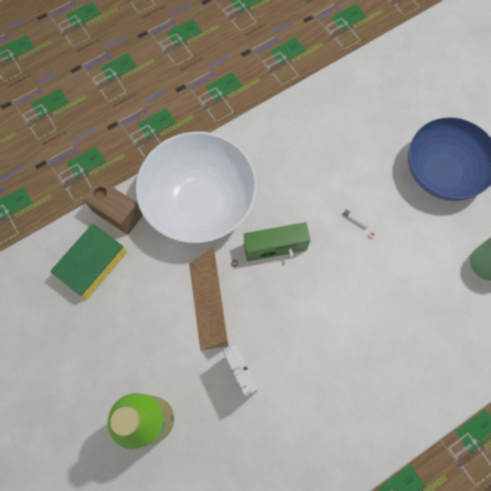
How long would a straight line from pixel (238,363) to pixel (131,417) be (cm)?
16
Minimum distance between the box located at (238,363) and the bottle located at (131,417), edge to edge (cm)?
10
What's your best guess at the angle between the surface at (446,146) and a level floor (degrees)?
31
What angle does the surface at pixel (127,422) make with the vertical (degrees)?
90
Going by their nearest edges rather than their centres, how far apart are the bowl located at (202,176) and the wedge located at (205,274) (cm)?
1
